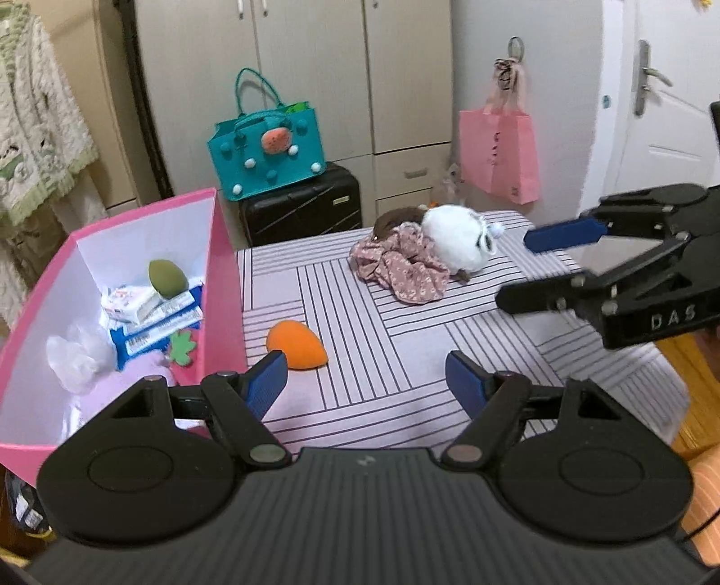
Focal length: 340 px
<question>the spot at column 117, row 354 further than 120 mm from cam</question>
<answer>yes</answer>
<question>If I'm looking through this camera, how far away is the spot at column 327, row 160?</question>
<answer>Estimated at 110.1 cm.</answer>
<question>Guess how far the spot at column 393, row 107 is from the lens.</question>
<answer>Approximately 107.3 cm.</answer>
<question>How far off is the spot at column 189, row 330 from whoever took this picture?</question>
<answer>The spot at column 189, row 330 sits about 26.7 cm away.</answer>
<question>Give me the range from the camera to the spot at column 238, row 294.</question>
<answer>Its depth is about 33.6 cm.</answer>
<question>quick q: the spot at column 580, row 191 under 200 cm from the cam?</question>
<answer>yes</answer>
